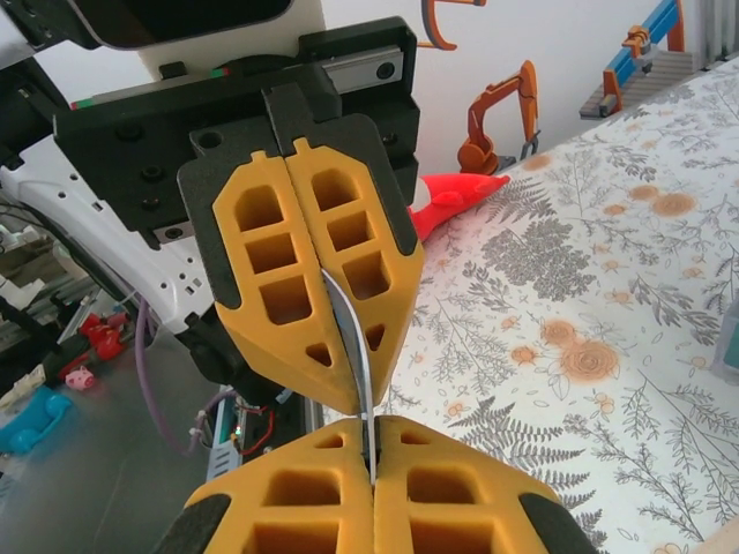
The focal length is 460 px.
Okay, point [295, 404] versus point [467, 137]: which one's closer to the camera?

Point [295, 404]

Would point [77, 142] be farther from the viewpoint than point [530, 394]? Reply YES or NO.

NO

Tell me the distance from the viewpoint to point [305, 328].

105 mm

